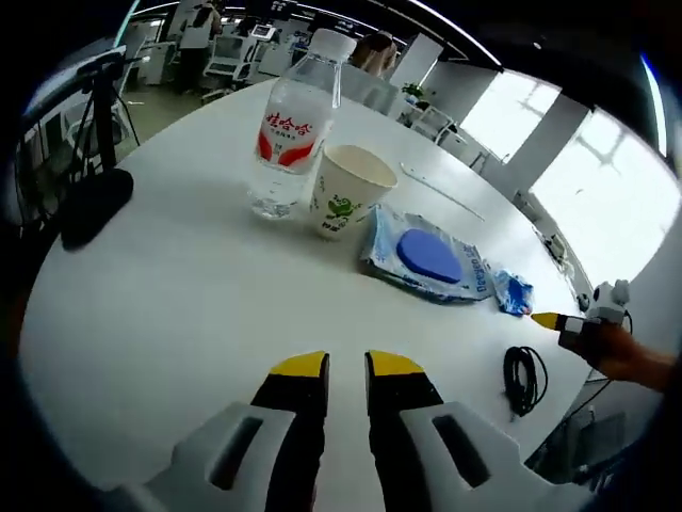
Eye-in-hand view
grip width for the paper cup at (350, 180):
5.9cm.
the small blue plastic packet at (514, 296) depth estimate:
33.6cm.
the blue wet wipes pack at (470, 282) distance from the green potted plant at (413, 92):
364.1cm.
